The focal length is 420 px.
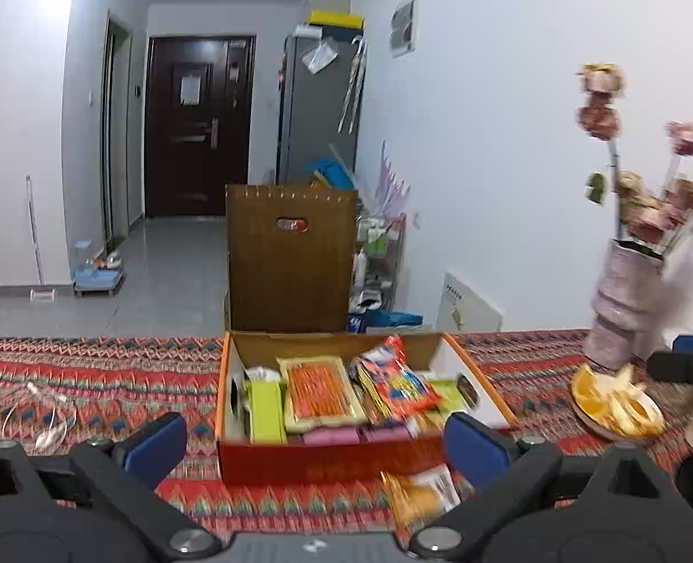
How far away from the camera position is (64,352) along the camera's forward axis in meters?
0.569

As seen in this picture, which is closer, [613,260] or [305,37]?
[613,260]

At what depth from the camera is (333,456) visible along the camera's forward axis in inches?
15.21

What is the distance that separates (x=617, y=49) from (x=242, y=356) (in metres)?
1.056

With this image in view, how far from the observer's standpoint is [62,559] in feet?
0.135

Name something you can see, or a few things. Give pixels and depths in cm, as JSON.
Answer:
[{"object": "orange flat pack", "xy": [320, 392], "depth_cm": 50.1}, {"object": "yellow-orange packet", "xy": [420, 494], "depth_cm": 39.3}, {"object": "red bag", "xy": [397, 375], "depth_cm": 53.4}, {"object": "open cardboard box", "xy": [482, 383], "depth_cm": 51.1}]

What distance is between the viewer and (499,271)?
53.05 inches

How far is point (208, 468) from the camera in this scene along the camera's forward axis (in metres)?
0.407

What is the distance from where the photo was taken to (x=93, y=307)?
226.6 cm

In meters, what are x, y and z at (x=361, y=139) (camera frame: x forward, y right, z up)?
(2.896, 0.113, 1.003)

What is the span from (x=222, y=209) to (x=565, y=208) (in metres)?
4.101

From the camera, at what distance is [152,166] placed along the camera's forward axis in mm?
4187

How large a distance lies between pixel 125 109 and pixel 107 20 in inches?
42.32

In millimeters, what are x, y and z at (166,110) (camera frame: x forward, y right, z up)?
(4023, -1900, 1881)

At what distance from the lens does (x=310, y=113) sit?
283.5 cm

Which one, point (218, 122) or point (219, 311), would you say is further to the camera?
point (218, 122)

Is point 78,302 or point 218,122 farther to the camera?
point 218,122

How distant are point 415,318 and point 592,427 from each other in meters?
1.412
